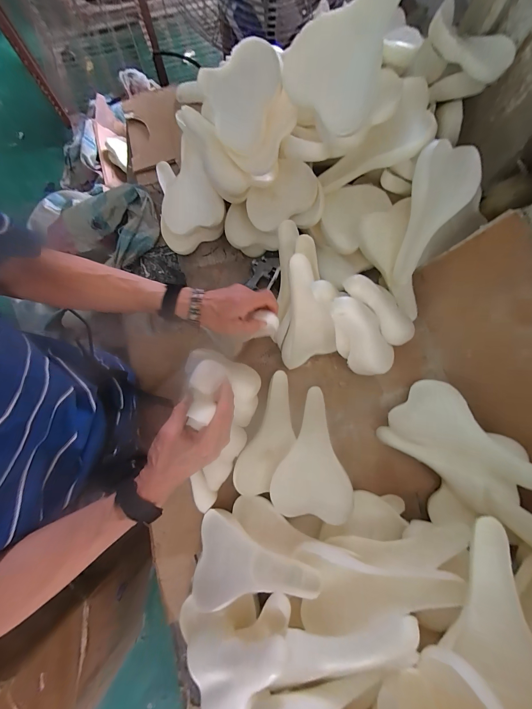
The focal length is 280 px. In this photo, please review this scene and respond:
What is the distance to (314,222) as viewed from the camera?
0.611 meters

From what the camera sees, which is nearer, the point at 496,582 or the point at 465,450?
the point at 496,582

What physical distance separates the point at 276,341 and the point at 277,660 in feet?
1.729

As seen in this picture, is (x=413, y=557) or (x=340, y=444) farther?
(x=340, y=444)

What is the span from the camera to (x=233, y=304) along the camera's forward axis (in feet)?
1.413

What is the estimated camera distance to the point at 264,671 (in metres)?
0.384

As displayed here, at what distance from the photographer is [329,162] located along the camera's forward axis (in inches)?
24.42

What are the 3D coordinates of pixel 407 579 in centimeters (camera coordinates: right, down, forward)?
(21.9, 34.8, 42.6)

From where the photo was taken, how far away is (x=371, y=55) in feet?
1.559

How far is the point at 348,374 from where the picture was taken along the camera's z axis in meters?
0.654

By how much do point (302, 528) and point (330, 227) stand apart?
2.052ft

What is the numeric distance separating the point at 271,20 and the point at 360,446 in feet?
4.308

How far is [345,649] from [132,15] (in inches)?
110.98

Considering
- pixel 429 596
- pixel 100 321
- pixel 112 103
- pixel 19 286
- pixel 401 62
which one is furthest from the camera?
pixel 112 103

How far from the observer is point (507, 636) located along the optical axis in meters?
0.367

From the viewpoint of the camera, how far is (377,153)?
0.523 m

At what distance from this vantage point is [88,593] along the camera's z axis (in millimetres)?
731

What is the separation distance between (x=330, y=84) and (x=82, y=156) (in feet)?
4.368

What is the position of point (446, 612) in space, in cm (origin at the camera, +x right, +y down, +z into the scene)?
(30.1, 42.9, 45.9)

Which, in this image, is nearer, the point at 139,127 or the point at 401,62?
the point at 401,62

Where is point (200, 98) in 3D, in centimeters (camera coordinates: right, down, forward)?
(-17.7, -69.0, 74.4)

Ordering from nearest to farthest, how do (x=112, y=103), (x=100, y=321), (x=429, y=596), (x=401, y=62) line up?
(x=429, y=596) < (x=401, y=62) < (x=100, y=321) < (x=112, y=103)

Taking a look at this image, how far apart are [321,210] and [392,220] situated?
14.8 centimetres
